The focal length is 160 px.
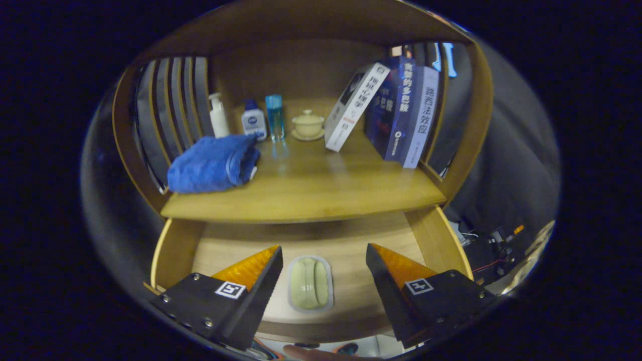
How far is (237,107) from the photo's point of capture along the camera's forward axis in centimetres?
37.5

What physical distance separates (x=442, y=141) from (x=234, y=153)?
33.54 inches

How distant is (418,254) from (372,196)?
17.9 cm

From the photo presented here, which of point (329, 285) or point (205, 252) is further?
point (205, 252)

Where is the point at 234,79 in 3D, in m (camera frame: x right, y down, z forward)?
(-0.253, -0.346, 0.309)

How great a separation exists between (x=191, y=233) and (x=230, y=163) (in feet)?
0.64

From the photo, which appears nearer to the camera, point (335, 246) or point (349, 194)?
point (349, 194)

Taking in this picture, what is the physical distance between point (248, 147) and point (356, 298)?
35.3 cm

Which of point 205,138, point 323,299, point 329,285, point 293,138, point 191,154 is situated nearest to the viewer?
point 323,299

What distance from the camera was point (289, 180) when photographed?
274 mm

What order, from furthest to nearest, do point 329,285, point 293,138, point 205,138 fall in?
point 293,138
point 205,138
point 329,285

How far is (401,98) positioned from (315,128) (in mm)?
213

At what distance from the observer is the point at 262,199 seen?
23.6 centimetres

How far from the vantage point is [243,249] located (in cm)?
26.5

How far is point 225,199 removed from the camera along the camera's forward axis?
230 mm

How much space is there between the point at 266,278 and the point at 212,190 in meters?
0.22

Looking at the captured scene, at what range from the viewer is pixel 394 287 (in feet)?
0.24

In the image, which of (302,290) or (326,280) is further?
(326,280)

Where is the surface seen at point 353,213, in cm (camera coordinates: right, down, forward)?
(4.0, 4.2, 22.0)

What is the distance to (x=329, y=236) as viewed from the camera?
0.30 m

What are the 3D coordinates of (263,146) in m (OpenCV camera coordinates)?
(-0.155, -0.120, 0.385)

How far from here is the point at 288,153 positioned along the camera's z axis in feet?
1.16

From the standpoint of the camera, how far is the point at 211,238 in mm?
270
